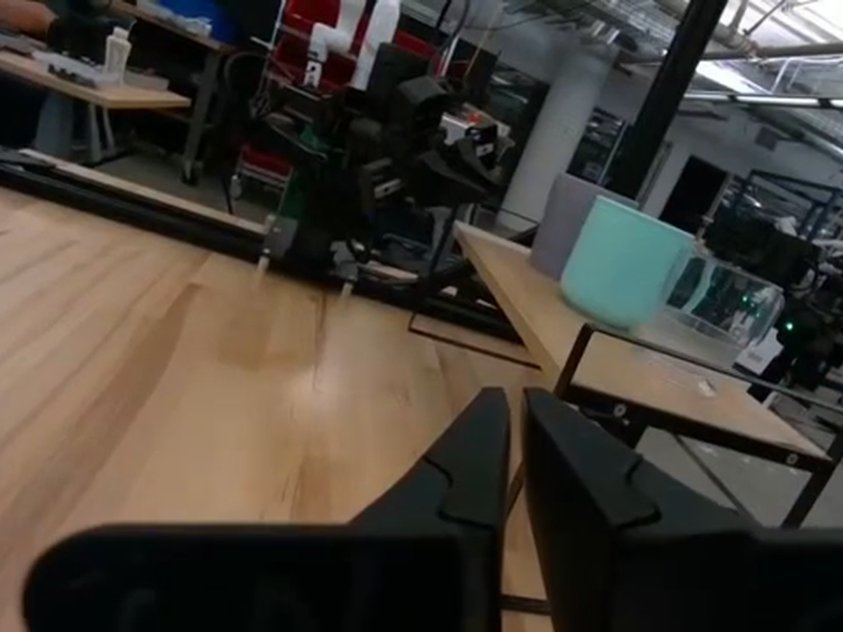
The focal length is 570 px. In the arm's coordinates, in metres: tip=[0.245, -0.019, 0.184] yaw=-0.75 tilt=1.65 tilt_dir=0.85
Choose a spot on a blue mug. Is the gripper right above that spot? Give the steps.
Blue mug: at (626, 264)
Where the gripper would land: below the picture
Offset right in the picture ≈ 0.117 m
Offset up in the picture ≈ 0.356 m
Picture right, in the arm's axes = (cos(yaw), sin(yaw)) = (cos(-0.75), sin(-0.75)) = (0.732, -0.682)
Picture up, in the arm's axes = (-sin(yaw), cos(yaw)) = (0.682, 0.732)
Move = offset right × picture right + offset up × picture up = 0.117 × (0.732, -0.682) + 0.356 × (0.682, 0.732) = (0.328, 0.181) m
Target = tip + move = (0.245, -0.019) + (0.328, 0.181) = (0.573, 0.162) m
Distance to move = √(0.328² + 0.181²) = 0.375 m
Lined up (within 0.02 m)? 0.375 ≥ 0.02, so no
